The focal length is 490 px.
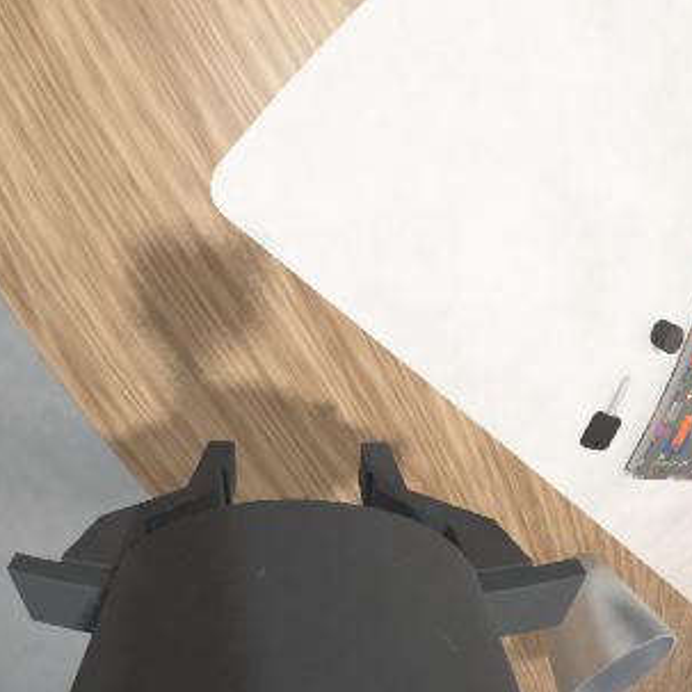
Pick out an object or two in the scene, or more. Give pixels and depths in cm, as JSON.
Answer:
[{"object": "cap", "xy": [668, 336], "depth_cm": 22.1}, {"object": "key", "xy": [606, 421], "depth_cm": 24.6}, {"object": "cup", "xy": [604, 638], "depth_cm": 22.5}]

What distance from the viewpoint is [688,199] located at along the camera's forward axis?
0.682 ft

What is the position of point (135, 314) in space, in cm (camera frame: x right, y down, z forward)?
(-8.8, -1.2, 19.1)

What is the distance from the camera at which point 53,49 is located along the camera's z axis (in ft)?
0.47

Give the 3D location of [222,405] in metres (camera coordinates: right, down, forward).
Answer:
(-0.055, 0.027, 0.212)

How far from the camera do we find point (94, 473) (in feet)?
3.83

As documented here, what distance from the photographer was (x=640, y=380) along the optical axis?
0.24 meters

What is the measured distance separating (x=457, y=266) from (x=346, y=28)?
0.11 meters

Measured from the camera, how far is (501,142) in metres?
0.18

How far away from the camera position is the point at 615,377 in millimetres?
240

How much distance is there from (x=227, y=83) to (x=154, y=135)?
35 mm

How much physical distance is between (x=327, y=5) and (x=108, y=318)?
15.7 centimetres

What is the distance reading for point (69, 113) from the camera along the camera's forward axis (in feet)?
0.51

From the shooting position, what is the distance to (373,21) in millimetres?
158

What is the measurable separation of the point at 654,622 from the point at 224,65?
1.198ft
